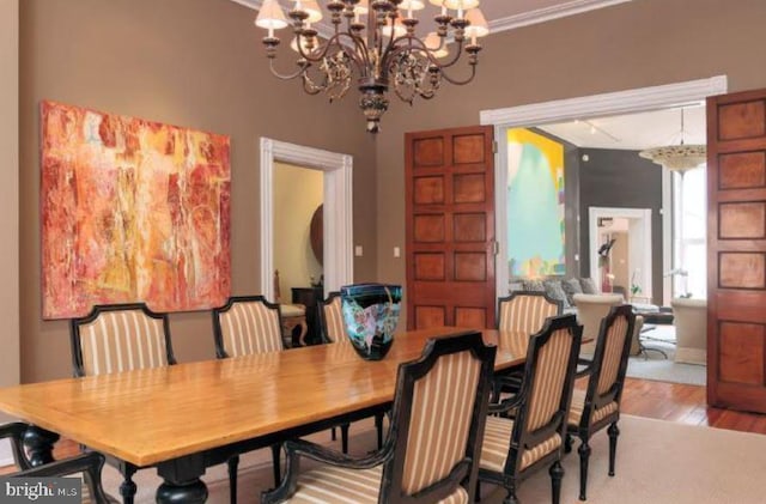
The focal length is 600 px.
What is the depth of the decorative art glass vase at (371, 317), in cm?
268.4
